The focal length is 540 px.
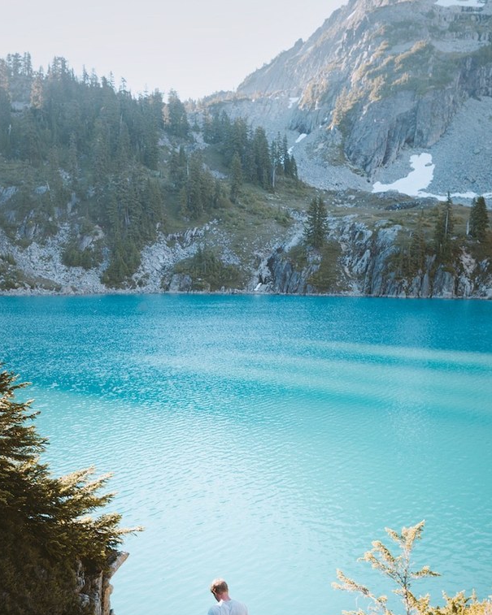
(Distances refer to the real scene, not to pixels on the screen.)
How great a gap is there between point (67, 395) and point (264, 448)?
15472 millimetres

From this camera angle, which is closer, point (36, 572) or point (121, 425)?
point (36, 572)

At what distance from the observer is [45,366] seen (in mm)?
43800

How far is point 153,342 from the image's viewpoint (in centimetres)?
5839

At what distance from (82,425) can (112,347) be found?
86.8 ft

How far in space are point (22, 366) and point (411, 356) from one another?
113ft

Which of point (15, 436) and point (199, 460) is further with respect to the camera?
point (199, 460)

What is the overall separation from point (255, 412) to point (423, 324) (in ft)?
158

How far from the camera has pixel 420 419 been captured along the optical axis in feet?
102

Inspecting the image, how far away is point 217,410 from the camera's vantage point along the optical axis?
32.5m

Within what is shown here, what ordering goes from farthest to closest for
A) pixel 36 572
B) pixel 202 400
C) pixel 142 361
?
pixel 142 361, pixel 202 400, pixel 36 572

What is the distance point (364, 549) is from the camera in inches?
664

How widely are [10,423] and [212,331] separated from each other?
59015 mm

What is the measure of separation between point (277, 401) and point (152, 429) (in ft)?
30.5

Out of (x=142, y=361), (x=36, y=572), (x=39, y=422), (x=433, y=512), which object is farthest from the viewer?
(x=142, y=361)

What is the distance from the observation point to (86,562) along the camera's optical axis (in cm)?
885

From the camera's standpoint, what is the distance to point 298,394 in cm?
3625

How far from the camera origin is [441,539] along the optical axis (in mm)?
17478

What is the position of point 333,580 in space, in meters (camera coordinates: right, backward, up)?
(2.58, -15.32, -8.03)

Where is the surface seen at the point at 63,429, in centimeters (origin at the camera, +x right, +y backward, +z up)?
(-968, -2779, -649)

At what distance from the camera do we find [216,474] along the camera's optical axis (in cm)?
2281

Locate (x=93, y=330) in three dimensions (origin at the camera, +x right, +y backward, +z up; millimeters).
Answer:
(-19247, -67213, -2988)
